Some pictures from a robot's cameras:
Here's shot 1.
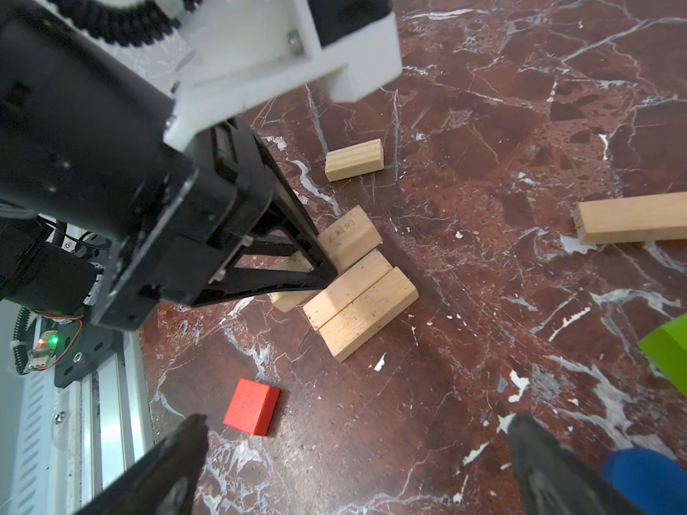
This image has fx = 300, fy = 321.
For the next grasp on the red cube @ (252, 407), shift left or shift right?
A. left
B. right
A

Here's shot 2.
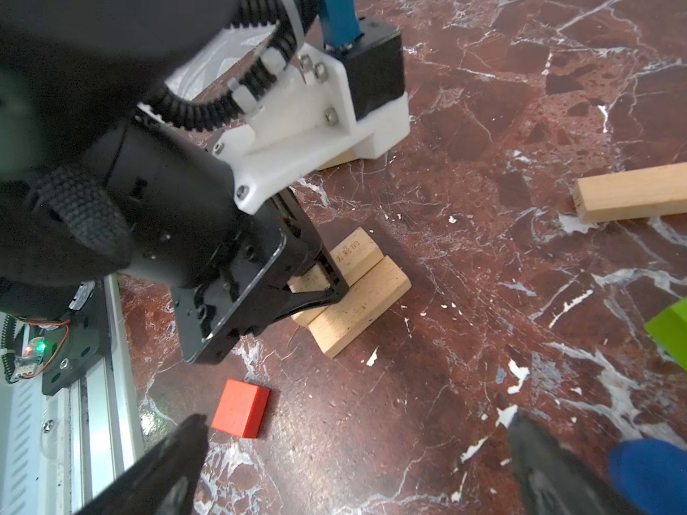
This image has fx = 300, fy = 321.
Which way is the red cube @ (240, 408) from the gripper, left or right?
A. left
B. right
A

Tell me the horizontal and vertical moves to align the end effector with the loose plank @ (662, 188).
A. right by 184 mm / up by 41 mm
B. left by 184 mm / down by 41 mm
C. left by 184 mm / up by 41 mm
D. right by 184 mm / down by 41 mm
A

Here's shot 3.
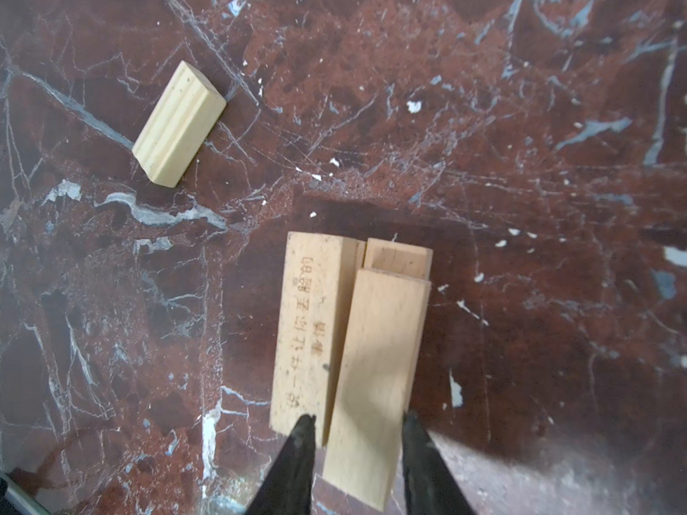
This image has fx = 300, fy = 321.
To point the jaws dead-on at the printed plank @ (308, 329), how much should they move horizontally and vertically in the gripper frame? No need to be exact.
Left by 16 mm / up by 11 mm.

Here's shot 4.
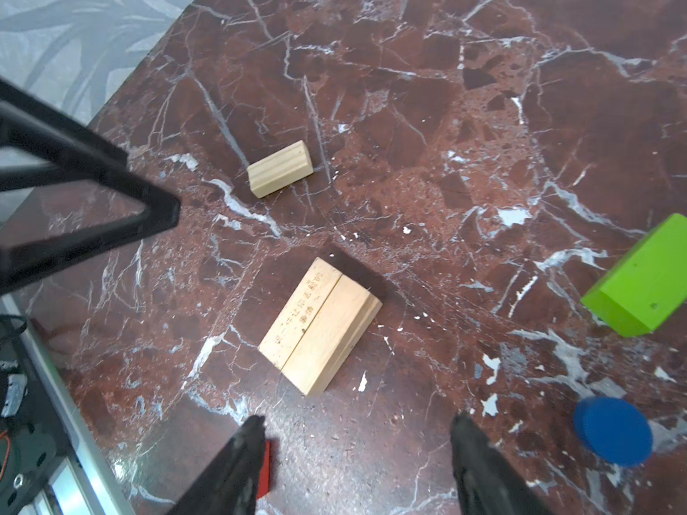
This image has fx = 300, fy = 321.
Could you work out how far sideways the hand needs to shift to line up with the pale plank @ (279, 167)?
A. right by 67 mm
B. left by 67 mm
B

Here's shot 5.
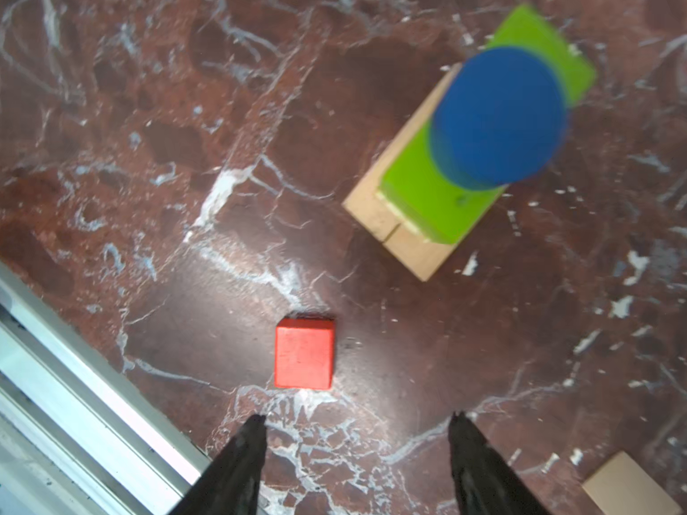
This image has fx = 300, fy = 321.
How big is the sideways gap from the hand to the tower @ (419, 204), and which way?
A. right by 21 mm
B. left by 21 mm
A

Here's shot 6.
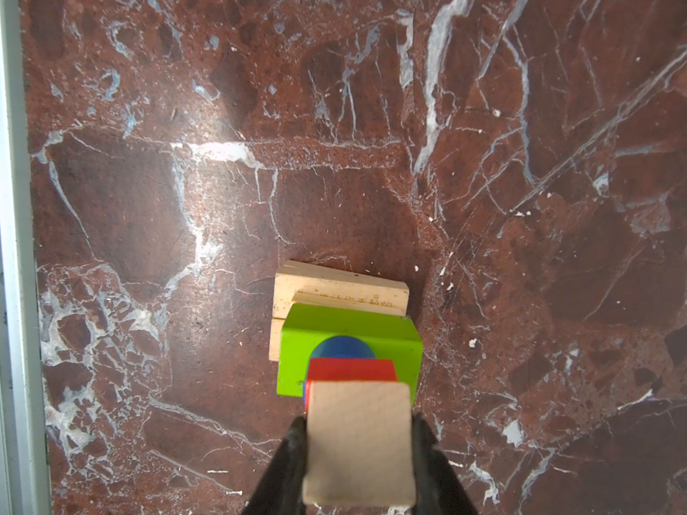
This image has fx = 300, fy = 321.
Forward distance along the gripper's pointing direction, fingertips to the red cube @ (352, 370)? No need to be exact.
12 mm.

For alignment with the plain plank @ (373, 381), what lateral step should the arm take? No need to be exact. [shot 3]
Right by 8 mm.

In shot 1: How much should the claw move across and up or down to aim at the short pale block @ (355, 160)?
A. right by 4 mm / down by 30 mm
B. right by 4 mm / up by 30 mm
B

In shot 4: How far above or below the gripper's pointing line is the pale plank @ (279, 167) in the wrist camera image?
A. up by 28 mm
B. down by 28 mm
A

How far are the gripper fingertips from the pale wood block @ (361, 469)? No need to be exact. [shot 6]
14 mm.

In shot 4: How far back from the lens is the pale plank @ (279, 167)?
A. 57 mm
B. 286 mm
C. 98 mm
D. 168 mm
B

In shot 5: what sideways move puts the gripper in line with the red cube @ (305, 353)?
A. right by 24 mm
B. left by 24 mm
B

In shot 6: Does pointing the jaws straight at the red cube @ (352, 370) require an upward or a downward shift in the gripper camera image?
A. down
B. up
B

